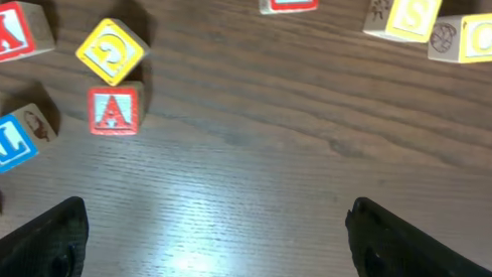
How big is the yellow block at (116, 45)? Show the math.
Physical size ≈ 3.3 cm
Edges: (94, 71), (130, 30)
Apparent size = sqrt((130 - 94)^2 + (71 - 30)^2) = 55 px
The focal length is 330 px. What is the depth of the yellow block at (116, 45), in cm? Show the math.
Depth = focal length * physical size / apparent size = 330 * 3.3 / 55 = 19.8 cm
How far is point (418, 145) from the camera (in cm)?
25.4
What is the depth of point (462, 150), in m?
0.257
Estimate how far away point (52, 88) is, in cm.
22.6
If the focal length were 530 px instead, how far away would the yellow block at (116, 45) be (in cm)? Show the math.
Depth = focal length * physical size / apparent size = 530 * 3.3 / 55 = 31.8 cm
